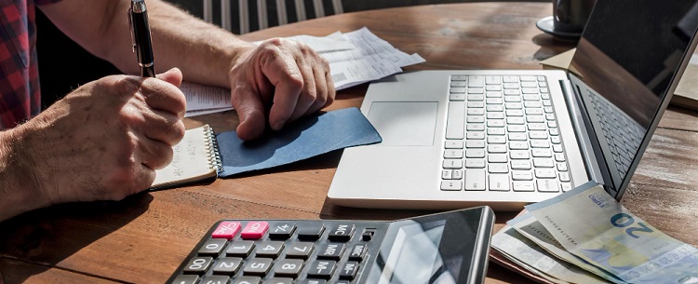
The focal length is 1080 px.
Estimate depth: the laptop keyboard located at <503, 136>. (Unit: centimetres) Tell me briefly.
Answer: 80.3 cm or so.
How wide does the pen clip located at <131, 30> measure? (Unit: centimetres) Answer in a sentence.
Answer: I'd estimate 0.3 cm.
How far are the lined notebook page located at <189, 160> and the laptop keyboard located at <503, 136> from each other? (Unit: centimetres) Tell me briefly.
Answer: Looks like 23.5 cm.
